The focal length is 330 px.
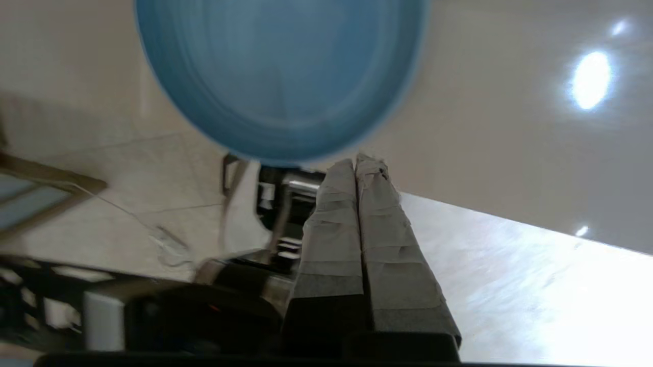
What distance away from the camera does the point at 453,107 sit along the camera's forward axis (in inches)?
9.03

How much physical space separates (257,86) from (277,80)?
17 mm

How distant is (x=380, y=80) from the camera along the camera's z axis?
228 mm

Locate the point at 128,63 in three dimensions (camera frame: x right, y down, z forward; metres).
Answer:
(-0.155, -0.095, 0.254)

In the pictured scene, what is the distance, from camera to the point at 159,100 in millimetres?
263

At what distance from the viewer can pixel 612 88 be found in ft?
0.684

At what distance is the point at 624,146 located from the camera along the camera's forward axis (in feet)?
0.726

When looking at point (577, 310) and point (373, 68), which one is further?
point (577, 310)

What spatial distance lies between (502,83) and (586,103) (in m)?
0.056

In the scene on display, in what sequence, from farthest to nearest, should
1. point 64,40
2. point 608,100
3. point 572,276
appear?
point 572,276 → point 64,40 → point 608,100

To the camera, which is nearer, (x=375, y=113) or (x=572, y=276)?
(x=375, y=113)

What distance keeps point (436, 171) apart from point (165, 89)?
21.1cm

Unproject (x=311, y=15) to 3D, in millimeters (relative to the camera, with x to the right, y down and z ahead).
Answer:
(-11, -114, 220)

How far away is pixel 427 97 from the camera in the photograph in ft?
0.752

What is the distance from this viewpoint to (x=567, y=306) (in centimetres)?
121.7

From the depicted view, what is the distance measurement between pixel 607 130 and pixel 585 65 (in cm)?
4.8

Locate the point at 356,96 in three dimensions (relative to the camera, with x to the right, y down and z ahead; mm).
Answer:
(21, -64, 237)

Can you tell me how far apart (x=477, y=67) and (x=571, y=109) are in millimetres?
69

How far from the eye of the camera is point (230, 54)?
240 millimetres

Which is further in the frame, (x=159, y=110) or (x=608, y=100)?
(x=159, y=110)

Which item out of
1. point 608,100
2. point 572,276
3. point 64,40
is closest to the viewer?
point 608,100

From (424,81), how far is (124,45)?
8.87 inches

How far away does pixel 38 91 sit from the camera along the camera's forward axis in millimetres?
279
